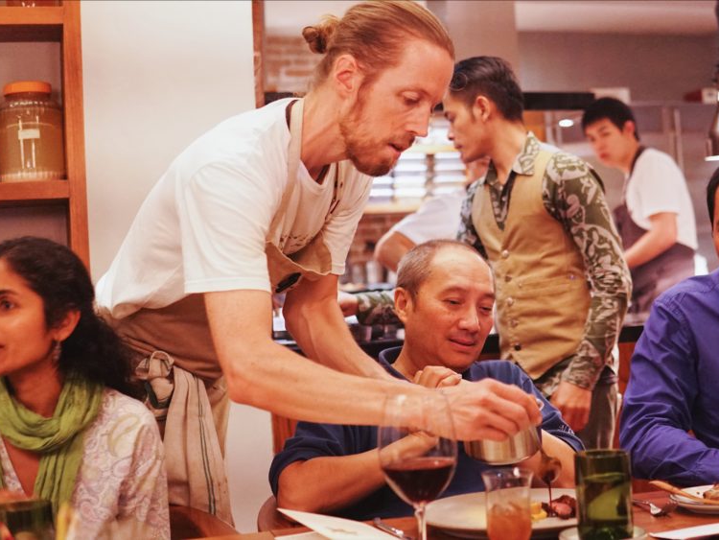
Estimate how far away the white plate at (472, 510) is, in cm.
151.3
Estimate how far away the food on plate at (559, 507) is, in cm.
150.1
